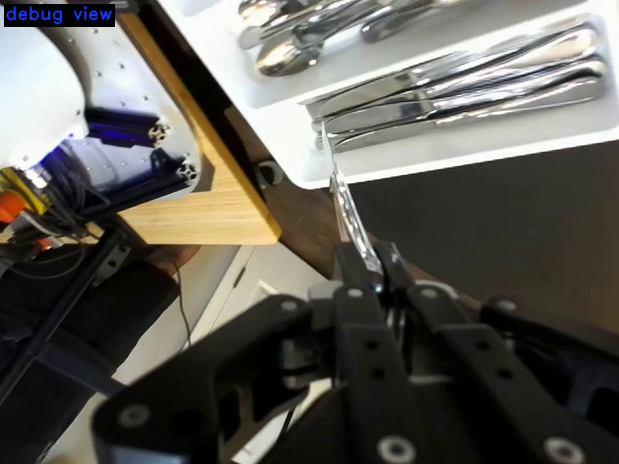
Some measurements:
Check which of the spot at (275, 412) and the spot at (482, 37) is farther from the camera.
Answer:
spot at (482, 37)
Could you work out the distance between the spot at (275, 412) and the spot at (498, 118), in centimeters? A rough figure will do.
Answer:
33
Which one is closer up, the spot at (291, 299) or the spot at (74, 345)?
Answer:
spot at (291, 299)
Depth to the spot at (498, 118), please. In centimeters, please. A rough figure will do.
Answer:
38
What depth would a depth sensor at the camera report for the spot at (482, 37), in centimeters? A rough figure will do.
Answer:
31
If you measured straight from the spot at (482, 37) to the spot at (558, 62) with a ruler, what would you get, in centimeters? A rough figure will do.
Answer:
7
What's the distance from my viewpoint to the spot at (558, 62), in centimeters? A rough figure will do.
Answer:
33
